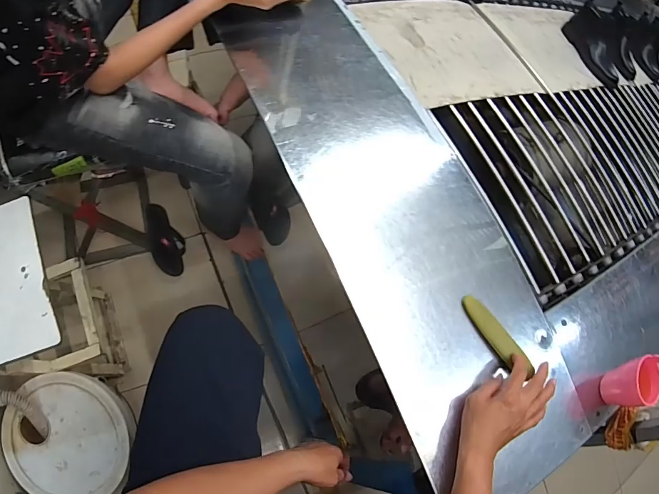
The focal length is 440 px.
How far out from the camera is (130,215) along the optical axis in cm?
126.6

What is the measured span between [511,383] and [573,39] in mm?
1148

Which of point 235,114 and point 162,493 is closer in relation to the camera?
point 162,493

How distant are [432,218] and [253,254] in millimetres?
540

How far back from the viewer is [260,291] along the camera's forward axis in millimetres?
1086

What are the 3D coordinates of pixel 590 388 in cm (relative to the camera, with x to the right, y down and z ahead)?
(44.6, 23.0, 61.3)

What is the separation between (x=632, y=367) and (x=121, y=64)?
3.044ft

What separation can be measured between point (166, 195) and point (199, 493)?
1.124m

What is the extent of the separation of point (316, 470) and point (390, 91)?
0.632m

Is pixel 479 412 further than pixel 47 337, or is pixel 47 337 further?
pixel 47 337

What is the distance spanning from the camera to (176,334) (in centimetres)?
60.3

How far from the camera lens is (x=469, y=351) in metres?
0.589

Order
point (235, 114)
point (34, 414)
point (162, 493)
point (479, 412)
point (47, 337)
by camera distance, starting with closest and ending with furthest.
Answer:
point (162, 493), point (479, 412), point (47, 337), point (34, 414), point (235, 114)

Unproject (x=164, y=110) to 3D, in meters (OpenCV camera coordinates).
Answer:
(-0.280, -0.238, 0.691)

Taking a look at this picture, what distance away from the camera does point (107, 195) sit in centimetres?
129.9

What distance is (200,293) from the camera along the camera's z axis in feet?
4.201

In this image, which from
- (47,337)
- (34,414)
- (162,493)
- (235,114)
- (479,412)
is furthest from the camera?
(235,114)

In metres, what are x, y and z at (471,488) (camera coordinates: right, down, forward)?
(0.178, 0.286, 0.449)

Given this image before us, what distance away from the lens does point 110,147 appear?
26.93 inches

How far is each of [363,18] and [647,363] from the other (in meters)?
0.914

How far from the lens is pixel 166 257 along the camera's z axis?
1258 mm

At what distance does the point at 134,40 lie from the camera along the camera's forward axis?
581 mm

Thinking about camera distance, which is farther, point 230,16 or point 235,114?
point 235,114
